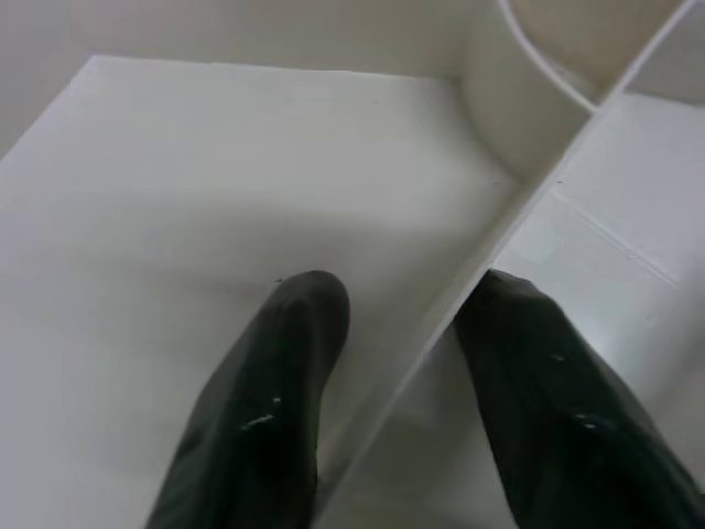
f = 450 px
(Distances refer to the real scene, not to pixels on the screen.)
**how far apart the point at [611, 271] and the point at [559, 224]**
~1.7 centimetres

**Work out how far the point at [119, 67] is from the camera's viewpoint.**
It's 17.0 centimetres away.

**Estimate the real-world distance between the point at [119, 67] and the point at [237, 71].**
Around 5.6 centimetres.

